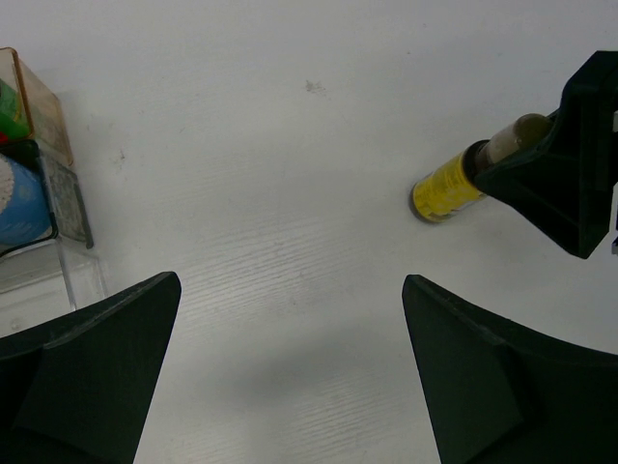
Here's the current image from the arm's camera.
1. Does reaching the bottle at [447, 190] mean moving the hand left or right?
right
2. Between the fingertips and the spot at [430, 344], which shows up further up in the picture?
the fingertips
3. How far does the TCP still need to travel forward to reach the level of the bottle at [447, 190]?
about 13.2 centimetres
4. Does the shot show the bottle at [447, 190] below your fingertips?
no
